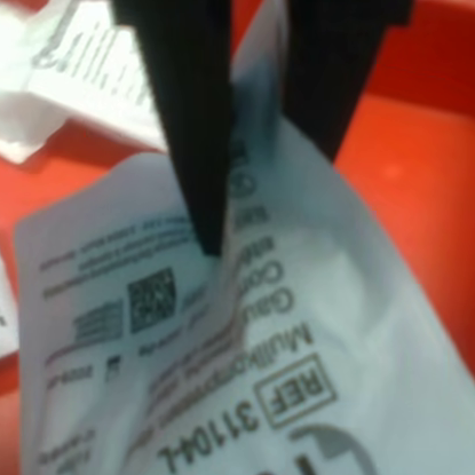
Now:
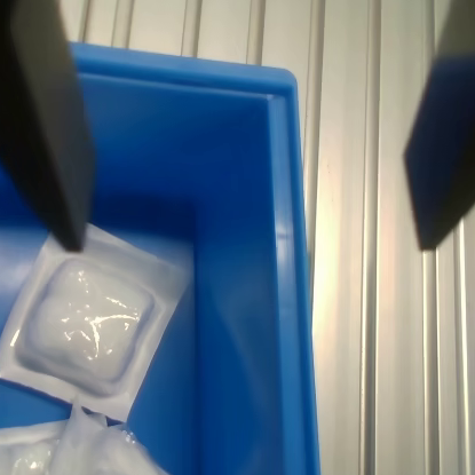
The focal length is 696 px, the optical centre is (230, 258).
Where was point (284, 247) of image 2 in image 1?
out of view
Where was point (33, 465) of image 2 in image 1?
out of view
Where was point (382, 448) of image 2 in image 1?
out of view
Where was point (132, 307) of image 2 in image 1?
out of view
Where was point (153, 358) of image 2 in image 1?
out of view
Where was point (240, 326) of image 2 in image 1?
out of view
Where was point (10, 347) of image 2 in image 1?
out of view
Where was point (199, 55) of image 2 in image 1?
out of view
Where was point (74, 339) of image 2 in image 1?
out of view
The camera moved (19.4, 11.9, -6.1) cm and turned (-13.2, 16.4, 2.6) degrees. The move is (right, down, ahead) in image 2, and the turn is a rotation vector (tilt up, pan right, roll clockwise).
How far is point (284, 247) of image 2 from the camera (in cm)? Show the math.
Same point in image 1: out of view, so can't triangulate
Depth ≈ 26.5 cm
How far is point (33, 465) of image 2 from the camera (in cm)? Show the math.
Same point in image 1: out of view, so can't triangulate
Depth ≈ 29.8 cm
